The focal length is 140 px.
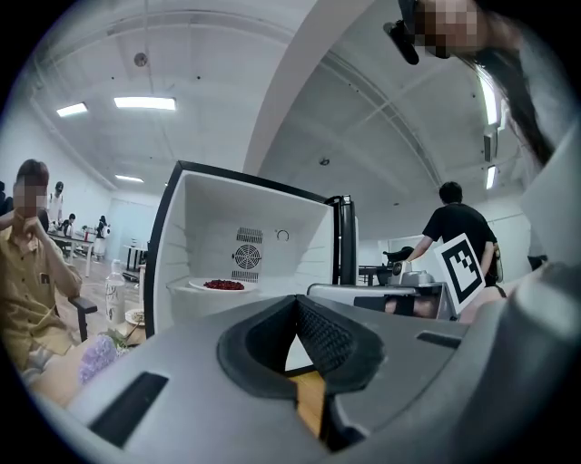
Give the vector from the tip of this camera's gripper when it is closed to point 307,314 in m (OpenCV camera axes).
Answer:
(0.003, 0.007, -0.022)

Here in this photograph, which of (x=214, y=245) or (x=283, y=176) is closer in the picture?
(x=214, y=245)

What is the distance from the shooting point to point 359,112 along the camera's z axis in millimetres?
1801

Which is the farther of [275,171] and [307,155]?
[275,171]

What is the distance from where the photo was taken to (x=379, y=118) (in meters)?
1.784

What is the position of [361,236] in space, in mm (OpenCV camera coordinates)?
(3447, 248, 6299)

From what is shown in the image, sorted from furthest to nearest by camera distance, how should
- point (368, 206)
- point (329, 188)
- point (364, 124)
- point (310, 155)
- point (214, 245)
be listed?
point (368, 206), point (329, 188), point (310, 155), point (364, 124), point (214, 245)

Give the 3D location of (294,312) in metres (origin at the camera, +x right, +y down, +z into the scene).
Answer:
(0.002, 0.064, 0.098)

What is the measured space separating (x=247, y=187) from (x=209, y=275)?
304mm

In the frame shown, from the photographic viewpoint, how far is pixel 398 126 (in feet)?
5.905

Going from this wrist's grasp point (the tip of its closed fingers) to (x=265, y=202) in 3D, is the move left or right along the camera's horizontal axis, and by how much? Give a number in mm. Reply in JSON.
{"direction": "left", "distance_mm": 75}

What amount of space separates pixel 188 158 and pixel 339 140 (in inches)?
155.19

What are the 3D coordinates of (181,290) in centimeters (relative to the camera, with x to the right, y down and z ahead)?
(-22.3, 12.1, 22.0)

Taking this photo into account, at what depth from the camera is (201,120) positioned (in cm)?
205.4

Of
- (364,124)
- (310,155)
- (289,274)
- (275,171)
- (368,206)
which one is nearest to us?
(289,274)

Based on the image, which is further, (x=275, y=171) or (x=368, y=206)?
(x=368, y=206)

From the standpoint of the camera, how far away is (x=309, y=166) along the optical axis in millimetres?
3189

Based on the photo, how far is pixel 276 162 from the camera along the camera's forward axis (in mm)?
3154

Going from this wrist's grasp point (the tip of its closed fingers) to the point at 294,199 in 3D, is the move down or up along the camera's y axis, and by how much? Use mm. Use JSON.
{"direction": "up", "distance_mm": 130}

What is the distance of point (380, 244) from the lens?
614.4cm

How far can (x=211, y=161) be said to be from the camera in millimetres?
3226

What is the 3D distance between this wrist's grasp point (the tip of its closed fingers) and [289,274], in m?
0.392

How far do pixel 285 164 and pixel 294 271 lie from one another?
3.259 metres

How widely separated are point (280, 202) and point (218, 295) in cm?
25.8

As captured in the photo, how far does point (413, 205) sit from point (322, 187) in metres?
3.496

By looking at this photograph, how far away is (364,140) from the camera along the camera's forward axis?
2322 millimetres

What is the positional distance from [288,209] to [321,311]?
1.069 feet
